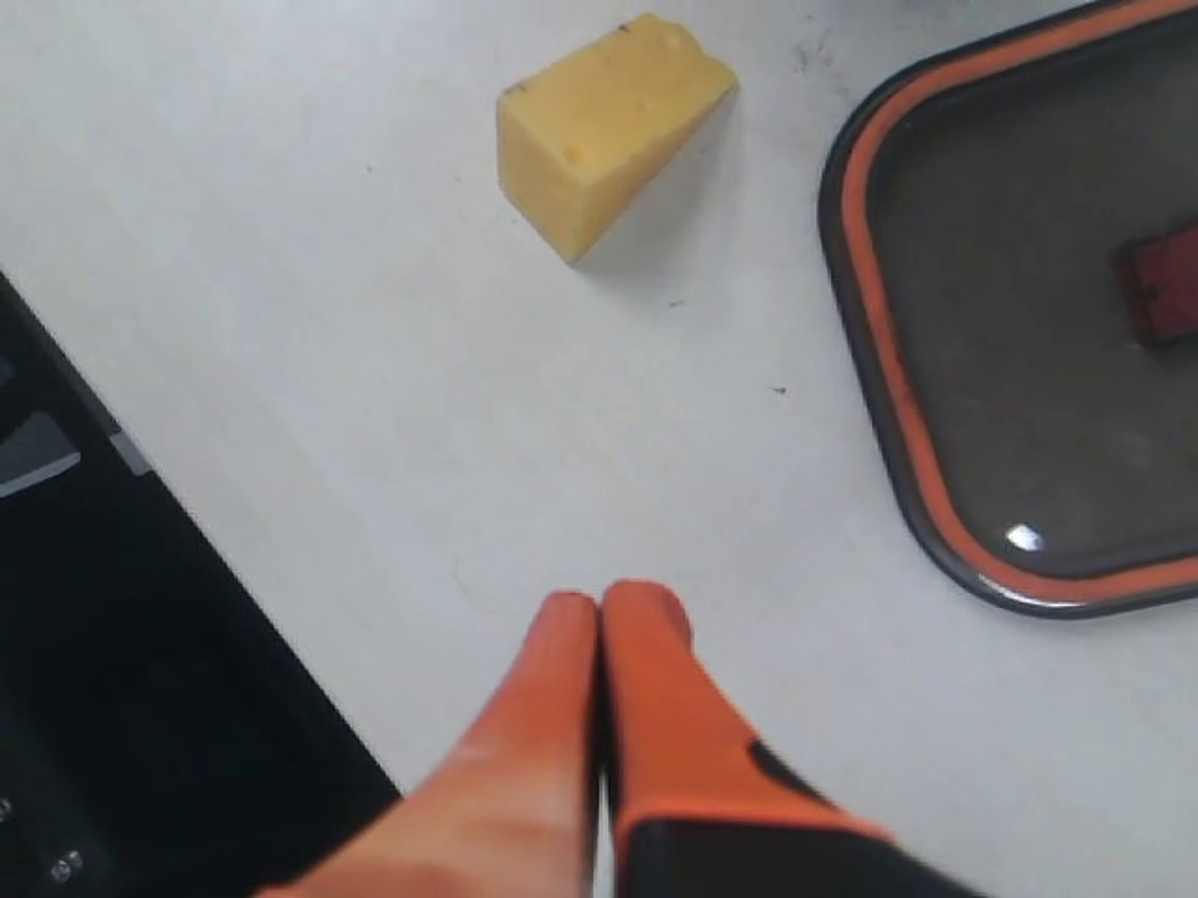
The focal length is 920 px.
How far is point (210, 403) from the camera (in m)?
0.296
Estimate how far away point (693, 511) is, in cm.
26.9
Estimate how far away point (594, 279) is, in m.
0.274
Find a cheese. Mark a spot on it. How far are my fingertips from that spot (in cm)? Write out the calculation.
Where the fingertips would meet: at (608, 669), depth: about 12.0 cm
Cheese: at (592, 126), depth: about 23.5 cm
Forward = object depth - fingertip depth = 23.5 - 12.0 = 11.5 cm
Right of the fingertips: about -0.3 cm
Down from the fingertips: about -10.6 cm
Distance = sqrt(forward^2 + right^2 + down^2) = sqrt(11.5^2 + (-0.3)^2 + (-10.6)^2) = 15.6 cm
